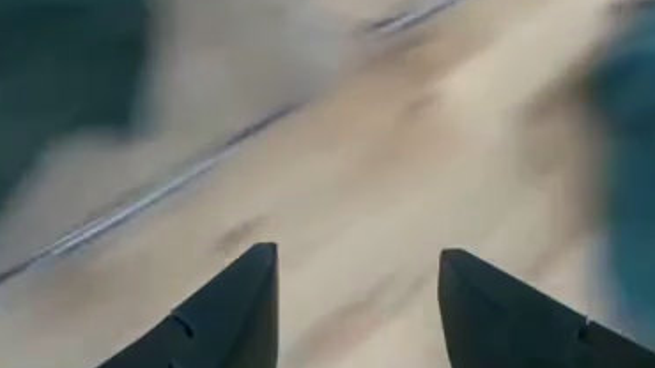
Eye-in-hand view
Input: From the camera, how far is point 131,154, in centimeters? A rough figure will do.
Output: roughly 30 cm
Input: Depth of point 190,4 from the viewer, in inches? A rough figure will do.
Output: roughly 13 in
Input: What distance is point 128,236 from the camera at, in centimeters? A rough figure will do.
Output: roughly 29 cm
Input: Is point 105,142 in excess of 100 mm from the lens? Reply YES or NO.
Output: YES
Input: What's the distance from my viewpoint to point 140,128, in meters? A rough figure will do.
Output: roughly 0.30 m
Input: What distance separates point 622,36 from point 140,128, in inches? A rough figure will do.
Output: roughly 14 in
